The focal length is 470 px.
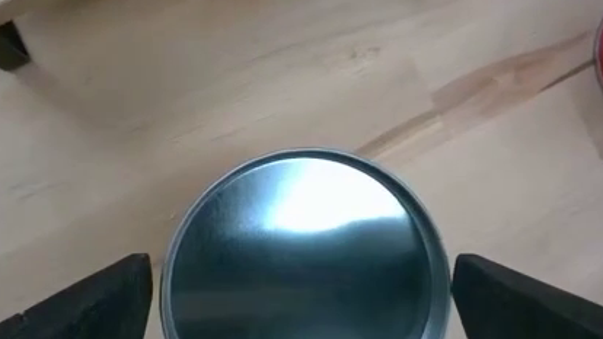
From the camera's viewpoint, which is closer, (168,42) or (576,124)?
(168,42)

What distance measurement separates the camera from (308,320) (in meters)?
0.11

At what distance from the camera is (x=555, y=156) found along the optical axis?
0.772 feet

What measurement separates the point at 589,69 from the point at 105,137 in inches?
8.99

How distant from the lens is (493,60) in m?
0.23

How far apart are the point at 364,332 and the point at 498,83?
0.535 feet

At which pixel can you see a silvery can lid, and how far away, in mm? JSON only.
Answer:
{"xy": [302, 291], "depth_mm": 109}

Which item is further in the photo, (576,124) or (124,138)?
(576,124)

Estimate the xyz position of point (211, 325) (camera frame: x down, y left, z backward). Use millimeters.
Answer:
(36, 21, -105)

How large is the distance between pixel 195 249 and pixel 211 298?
0.039 ft

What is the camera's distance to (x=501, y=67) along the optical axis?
0.23 metres

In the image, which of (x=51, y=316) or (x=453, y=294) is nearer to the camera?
(x=51, y=316)

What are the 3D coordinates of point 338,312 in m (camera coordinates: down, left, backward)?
(0.033, -0.008, -0.109)

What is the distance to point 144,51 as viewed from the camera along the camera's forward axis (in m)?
0.20

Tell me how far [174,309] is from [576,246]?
207mm

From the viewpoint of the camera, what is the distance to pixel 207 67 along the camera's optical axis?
203 mm

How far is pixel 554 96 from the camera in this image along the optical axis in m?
0.24

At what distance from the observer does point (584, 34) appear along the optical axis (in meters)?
0.24
